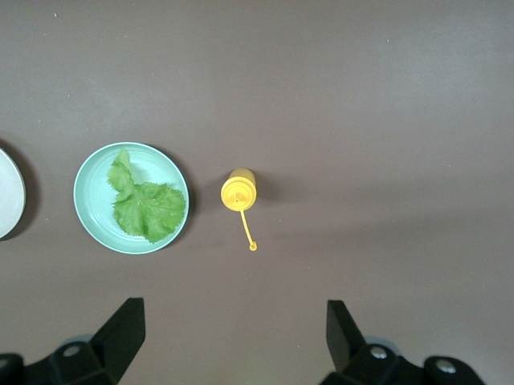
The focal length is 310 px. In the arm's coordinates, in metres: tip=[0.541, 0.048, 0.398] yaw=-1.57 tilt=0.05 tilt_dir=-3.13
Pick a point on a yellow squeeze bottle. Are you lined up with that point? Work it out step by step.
Yellow squeeze bottle: at (238, 190)
Spot straight below the gripper: (248, 207)
Gap right in the image ≈ -0.014 m
Gap up in the image ≈ 0.024 m
Image right, in the arm's axes = (cos(yaw), sin(yaw)) = (cos(-1.57), sin(-1.57)) = (0.001, -1.000)
Image up, in the arm's axes = (-sin(yaw), cos(yaw)) = (1.000, 0.001)
Move = gap right × image right + gap up × image up = -0.014 × (0.001, -1.000) + 0.024 × (1.000, 0.001) = (0.024, 0.014) m
New position = tip + move = (0.541, 0.048) + (0.024, 0.014) = (0.565, 0.062) m
Length of the move = √(0.024² + 0.014²) = 0.028 m
Lined up (within 0.02 m)? 0.028 ≥ 0.02, so no
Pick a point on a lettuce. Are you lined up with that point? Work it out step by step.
Lettuce: at (148, 208)
Spot straight below the gripper: (248, 207)
Gap right in the image ≈ -0.180 m
Gap up in the image ≈ -0.028 m
Image right, in the arm's axes = (cos(yaw), sin(yaw)) = (cos(-1.57), sin(-1.57)) = (0.001, -1.000)
Image up, in the arm's axes = (-sin(yaw), cos(yaw)) = (1.000, 0.001)
Move = gap right × image right + gap up × image up = -0.180 × (0.001, -1.000) + (-0.028) × (1.000, 0.001) = (-0.028, 0.180) m
New position = tip + move = (0.541, 0.048) + (-0.028, 0.180) = (0.513, 0.228) m
Length of the move = √((-0.028)² + 0.180²) = 0.182 m
Lined up (within 0.02 m)? 0.182 ≥ 0.02, so no
